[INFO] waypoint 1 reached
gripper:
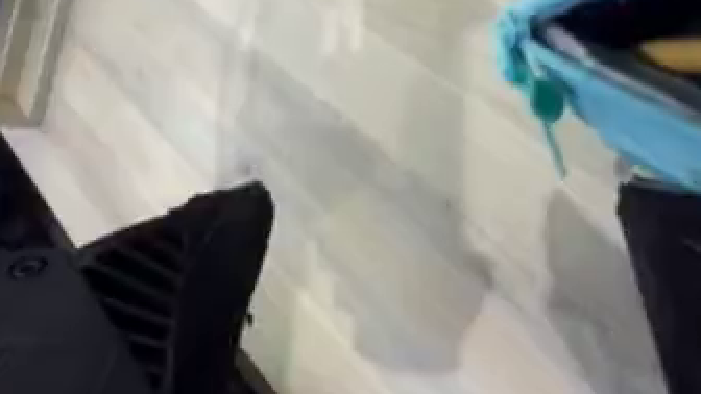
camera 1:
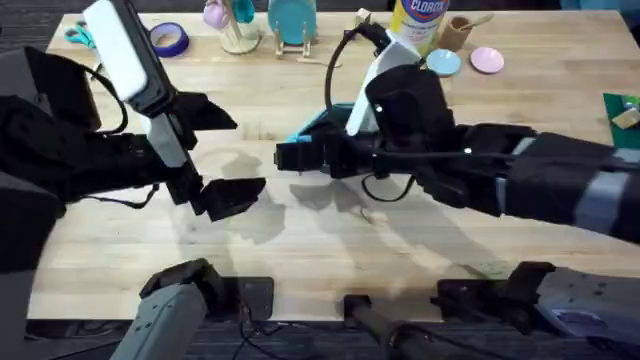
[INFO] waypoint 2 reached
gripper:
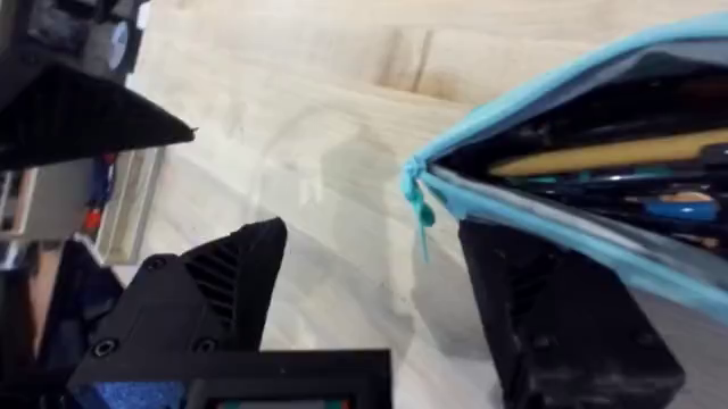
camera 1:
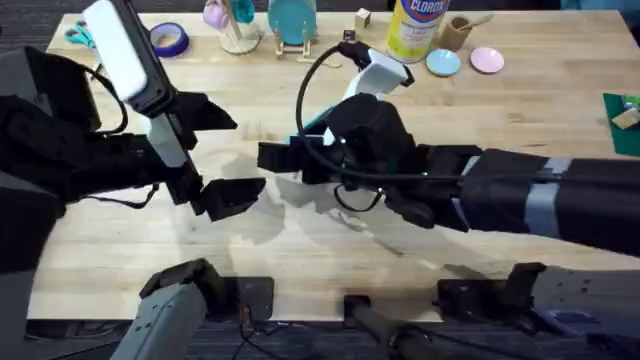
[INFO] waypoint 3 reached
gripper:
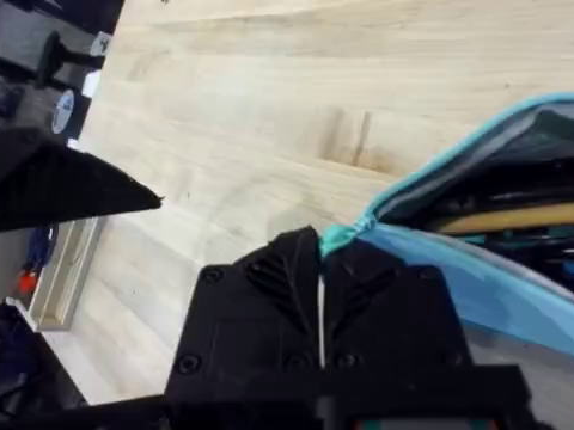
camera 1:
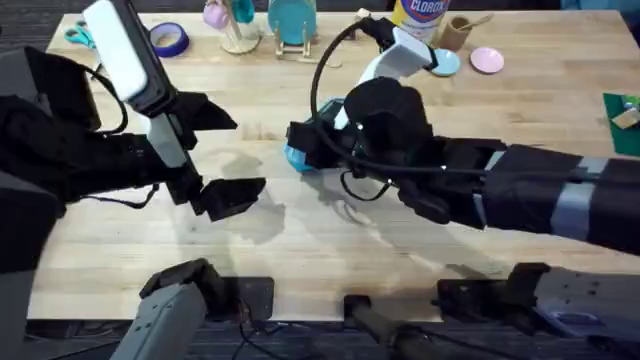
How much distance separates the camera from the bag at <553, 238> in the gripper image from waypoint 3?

19.9 cm.

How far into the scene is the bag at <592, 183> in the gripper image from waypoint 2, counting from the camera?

19.7 cm.

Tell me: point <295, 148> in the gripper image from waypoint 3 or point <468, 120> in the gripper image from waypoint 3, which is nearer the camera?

Point <468, 120> in the gripper image from waypoint 3.

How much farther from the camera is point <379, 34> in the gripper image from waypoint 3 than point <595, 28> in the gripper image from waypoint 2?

12.9 cm.

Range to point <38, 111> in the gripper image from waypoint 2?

17.4 cm.

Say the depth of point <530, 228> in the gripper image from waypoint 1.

30.1 cm.

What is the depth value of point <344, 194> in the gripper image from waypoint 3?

34.7 cm.

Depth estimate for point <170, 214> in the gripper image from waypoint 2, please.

54.7 cm.

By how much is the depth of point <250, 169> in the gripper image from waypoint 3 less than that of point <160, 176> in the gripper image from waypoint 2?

14.4 cm.

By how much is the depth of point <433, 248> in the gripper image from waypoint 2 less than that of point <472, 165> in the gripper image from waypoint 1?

4.3 cm.

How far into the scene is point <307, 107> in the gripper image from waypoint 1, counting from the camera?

40.7 cm.

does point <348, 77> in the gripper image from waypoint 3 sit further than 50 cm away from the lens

No.

